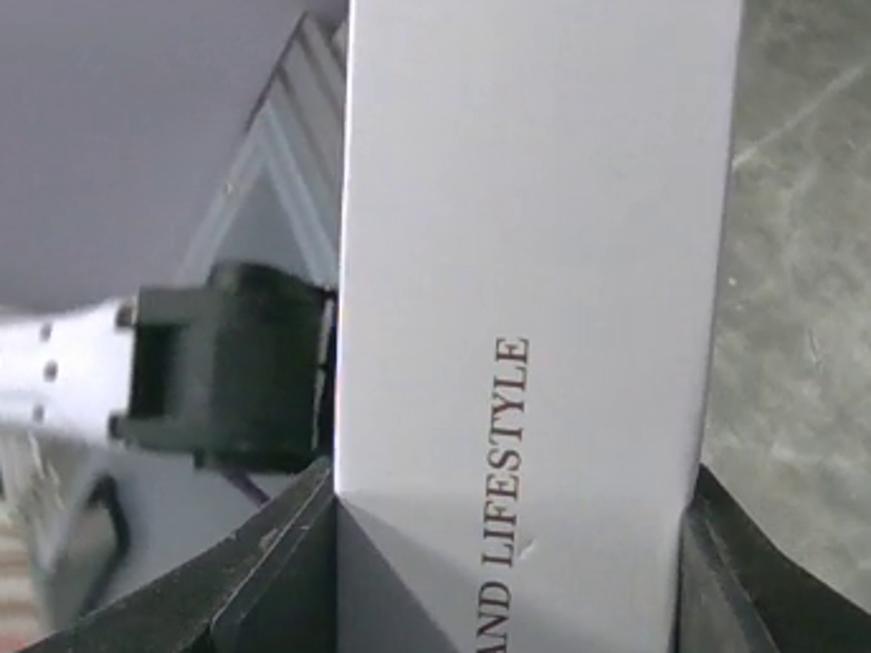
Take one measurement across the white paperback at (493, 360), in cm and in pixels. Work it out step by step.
Actual size ≈ 4.1 cm
Endpoints: (340, 355), (707, 368)
Size in the image = √((707 - 340)² + (368 - 355)²) = 367 px
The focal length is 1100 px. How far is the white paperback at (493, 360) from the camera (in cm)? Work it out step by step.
Distance = focal length × actual size / size in the image = 1100 × 4.1 / 367 = 12.3 cm
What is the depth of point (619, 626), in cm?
12.5
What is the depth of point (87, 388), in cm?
44.8
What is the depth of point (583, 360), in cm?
12.0
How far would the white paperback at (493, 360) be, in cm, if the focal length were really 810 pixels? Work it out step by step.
Distance = focal length × actual size / size in the image = 810 × 4.1 / 367 = 9.0 cm
